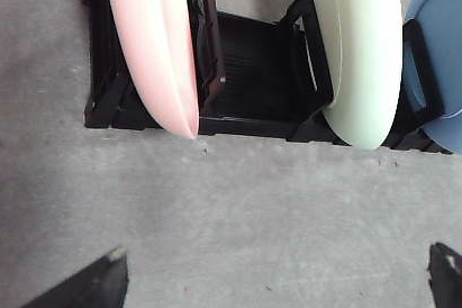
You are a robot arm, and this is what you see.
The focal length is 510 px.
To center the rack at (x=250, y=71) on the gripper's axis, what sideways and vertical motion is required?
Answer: 0.028 m left, 0.034 m down
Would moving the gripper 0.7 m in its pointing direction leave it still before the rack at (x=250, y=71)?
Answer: nope
